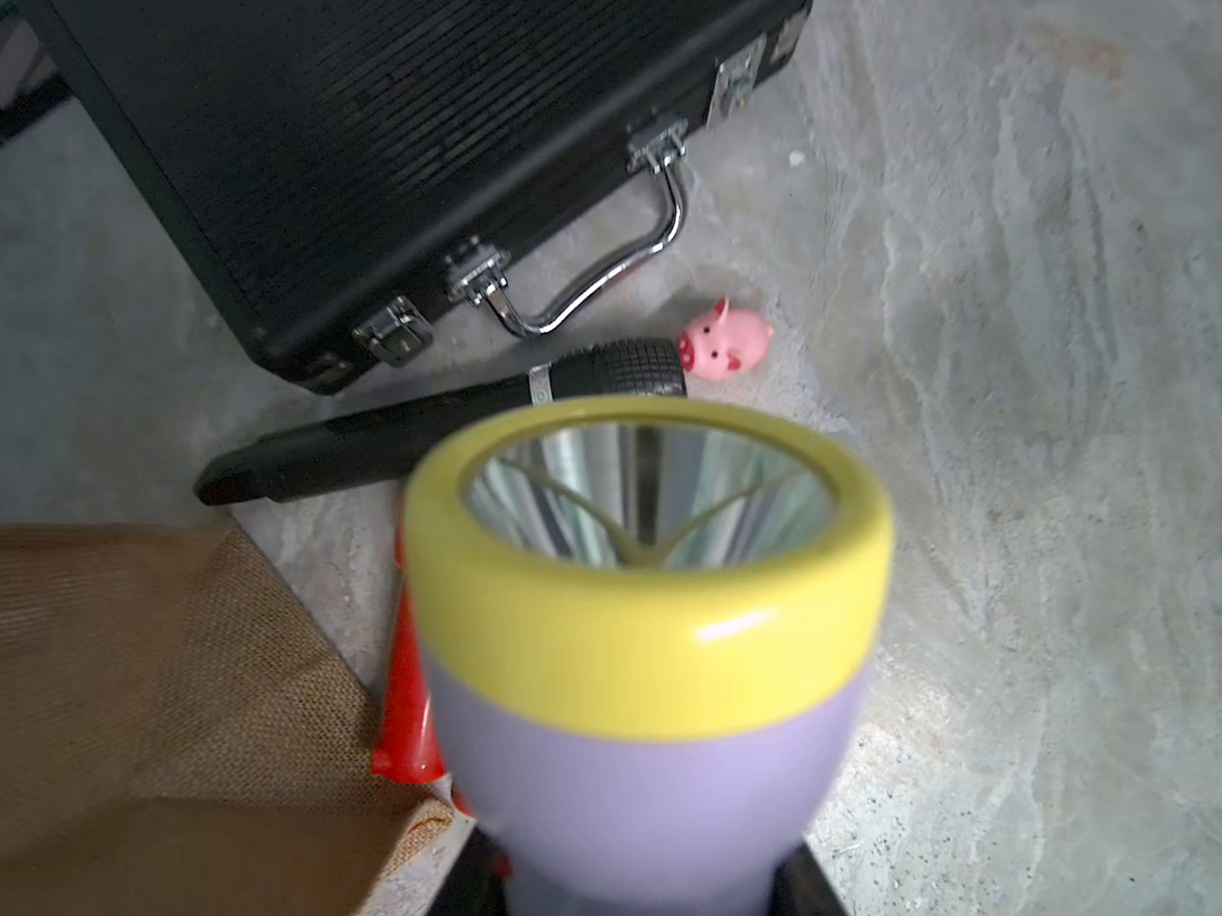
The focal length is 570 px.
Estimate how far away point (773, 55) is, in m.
0.278
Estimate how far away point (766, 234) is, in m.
0.301
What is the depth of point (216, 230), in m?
0.232
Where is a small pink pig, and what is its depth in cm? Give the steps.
Location: (721, 343)
Edge pixels: (693, 374), (755, 312)
Apparent span = √((755 − 693)² + (374 − 312)²) = 88 px
Physical span ≈ 4.0 cm
Distance from the camera = focal length × physical span ÷ apparent span = 570 × 4.0 ÷ 88 = 25.9 cm
